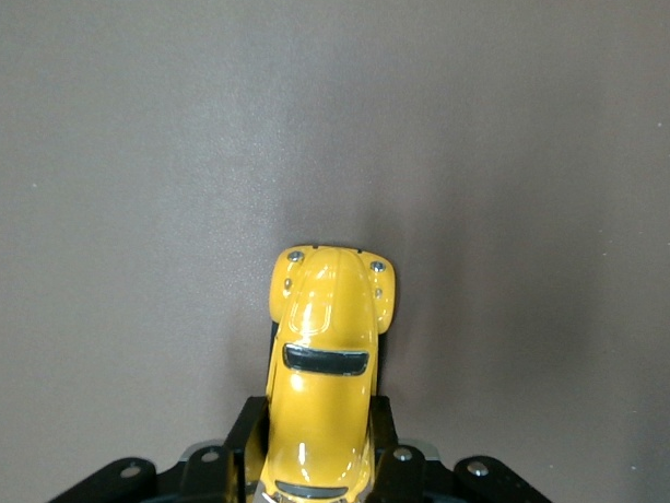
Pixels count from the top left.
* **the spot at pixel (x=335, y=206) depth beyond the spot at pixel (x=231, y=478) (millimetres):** 60
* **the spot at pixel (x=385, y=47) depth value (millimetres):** 165
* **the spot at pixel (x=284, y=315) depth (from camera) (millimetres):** 148
